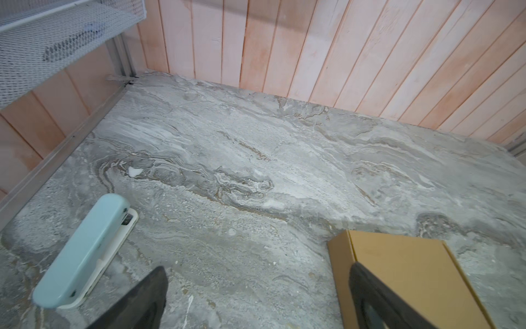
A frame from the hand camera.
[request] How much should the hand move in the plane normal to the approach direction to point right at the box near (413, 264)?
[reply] 189 millimeters right; 110 millimeters down
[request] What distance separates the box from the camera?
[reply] 224 millimeters
